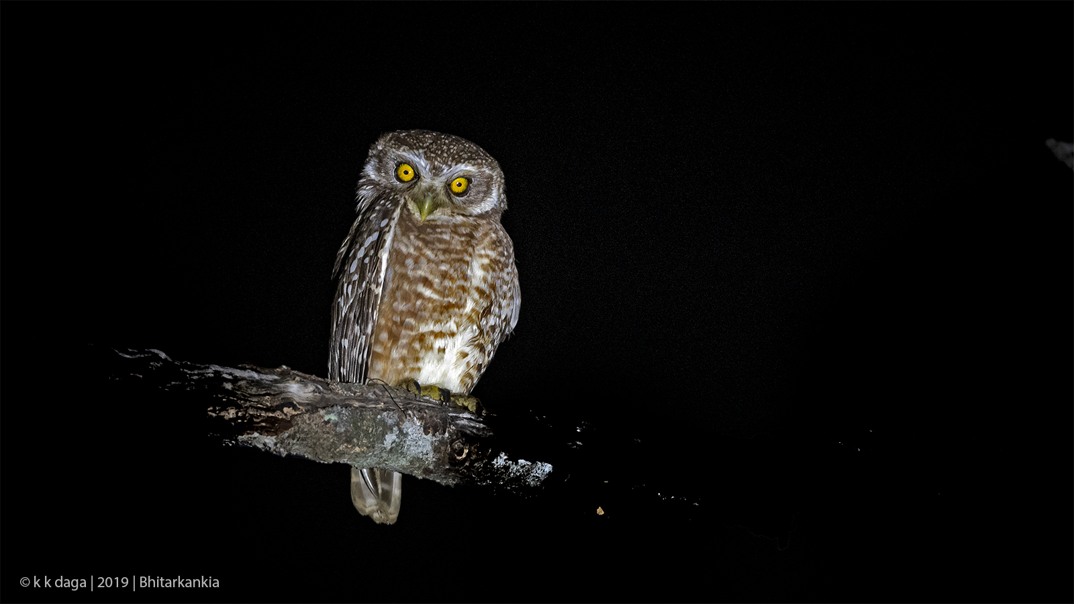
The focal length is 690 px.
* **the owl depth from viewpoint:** 13.4 inches
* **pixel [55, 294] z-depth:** 13.4 inches
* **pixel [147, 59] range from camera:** 14.6 inches
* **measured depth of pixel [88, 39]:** 14.4 inches
